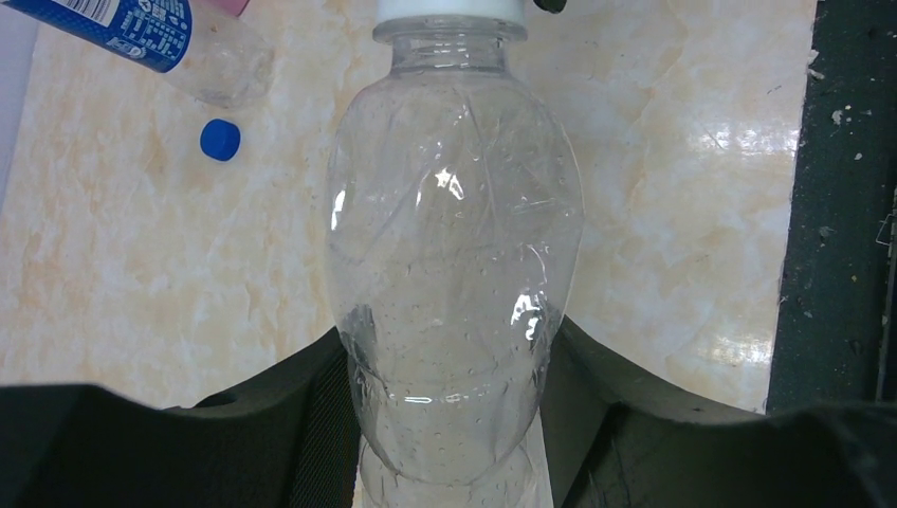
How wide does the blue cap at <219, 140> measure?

0.030 m

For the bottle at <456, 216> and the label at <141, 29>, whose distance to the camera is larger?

the label

